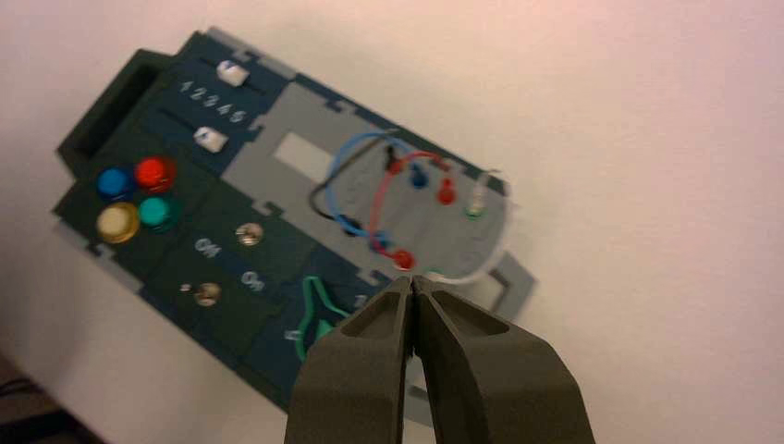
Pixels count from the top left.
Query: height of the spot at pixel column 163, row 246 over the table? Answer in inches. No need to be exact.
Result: 3
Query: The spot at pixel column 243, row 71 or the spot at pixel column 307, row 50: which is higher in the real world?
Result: spot at pixel column 243, row 71
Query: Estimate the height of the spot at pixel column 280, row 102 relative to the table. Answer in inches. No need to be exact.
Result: 3
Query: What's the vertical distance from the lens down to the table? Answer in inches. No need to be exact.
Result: 14
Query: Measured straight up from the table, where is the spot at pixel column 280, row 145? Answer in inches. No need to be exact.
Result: 3
